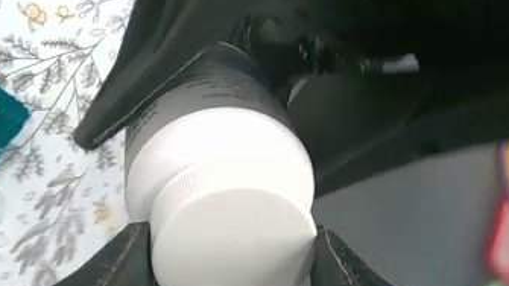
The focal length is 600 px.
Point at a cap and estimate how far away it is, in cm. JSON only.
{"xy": [231, 227], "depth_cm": 13.3}
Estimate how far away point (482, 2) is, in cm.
15.0
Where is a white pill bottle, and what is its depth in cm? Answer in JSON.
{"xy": [218, 166], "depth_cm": 13.3}
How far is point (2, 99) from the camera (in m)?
0.324
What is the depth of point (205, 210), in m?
0.130
